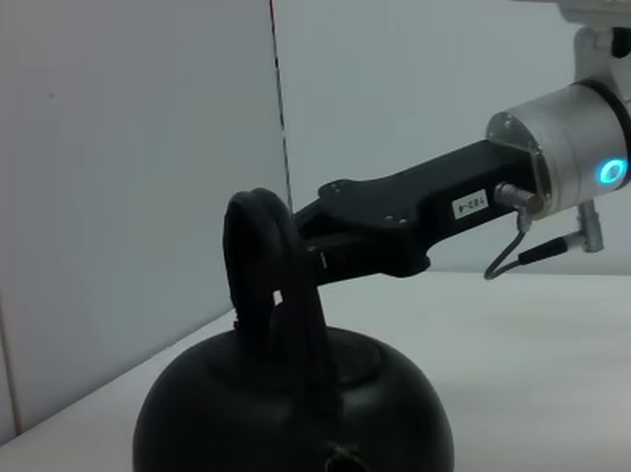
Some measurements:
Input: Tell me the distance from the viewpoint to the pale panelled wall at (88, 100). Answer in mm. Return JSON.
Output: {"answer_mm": 663}
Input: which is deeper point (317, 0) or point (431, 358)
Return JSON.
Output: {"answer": "point (317, 0)"}
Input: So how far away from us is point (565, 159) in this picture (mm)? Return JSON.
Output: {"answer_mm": 442}
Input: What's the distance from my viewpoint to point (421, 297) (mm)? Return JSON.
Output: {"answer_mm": 824}
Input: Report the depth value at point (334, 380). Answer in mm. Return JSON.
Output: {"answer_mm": 355}
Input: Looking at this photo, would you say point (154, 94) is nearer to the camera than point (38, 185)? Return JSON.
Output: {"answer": false}
